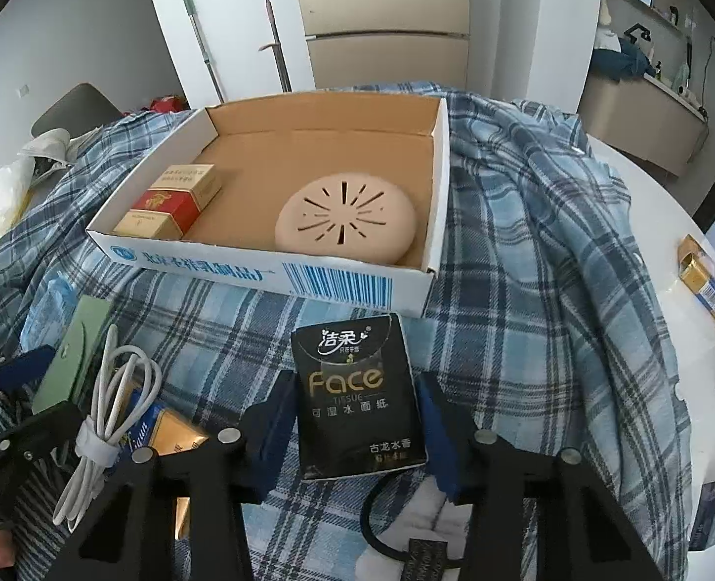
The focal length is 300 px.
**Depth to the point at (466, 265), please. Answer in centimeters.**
16.1 centimeters

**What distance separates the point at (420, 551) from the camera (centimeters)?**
7.0 centimeters

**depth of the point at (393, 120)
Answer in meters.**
0.234 meters

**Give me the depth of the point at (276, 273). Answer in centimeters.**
14.2 centimeters

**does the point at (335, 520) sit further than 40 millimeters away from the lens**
yes

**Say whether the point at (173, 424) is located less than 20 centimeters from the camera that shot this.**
yes

